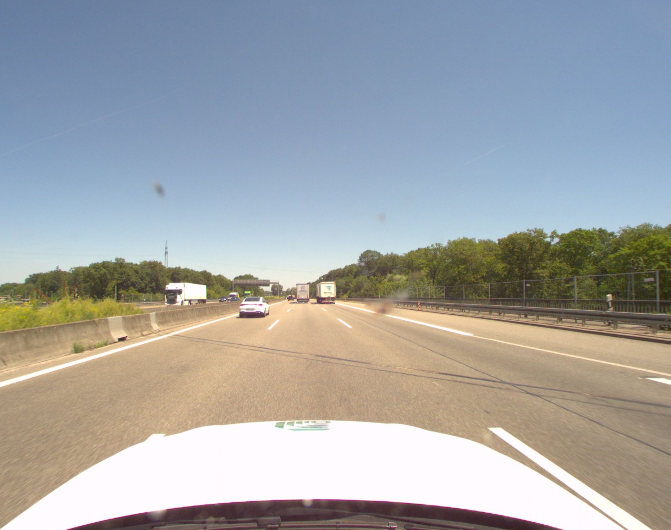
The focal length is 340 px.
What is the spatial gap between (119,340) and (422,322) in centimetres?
1467

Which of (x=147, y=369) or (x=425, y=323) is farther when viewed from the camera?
(x=425, y=323)

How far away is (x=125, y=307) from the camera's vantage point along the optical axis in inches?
513

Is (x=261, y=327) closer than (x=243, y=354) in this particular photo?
No

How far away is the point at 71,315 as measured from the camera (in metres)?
9.68

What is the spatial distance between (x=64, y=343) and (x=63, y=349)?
0.69 feet

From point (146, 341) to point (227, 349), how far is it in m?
4.40

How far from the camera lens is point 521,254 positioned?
83623 mm

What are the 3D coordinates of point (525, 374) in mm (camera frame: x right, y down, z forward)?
(3480, 2040, 6720)

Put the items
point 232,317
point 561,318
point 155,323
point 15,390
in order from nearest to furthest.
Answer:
point 15,390 < point 155,323 < point 561,318 < point 232,317

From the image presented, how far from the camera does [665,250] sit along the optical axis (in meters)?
43.6

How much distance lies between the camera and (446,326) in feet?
54.8

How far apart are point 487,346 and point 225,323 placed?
47.1 feet

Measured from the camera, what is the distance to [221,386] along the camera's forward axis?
18.7ft

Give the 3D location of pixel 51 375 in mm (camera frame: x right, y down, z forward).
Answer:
(-6061, 2303, 6554)

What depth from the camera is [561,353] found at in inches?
358

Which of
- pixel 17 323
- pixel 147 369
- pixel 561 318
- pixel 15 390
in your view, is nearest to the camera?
pixel 15 390

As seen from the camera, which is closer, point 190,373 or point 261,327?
point 190,373

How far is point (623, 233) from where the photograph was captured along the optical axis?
291 feet

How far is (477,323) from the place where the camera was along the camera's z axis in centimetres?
1857

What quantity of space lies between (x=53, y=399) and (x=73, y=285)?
1068 cm

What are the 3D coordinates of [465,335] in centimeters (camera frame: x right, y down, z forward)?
(495, 274, 1390)

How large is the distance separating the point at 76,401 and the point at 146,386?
1.09m
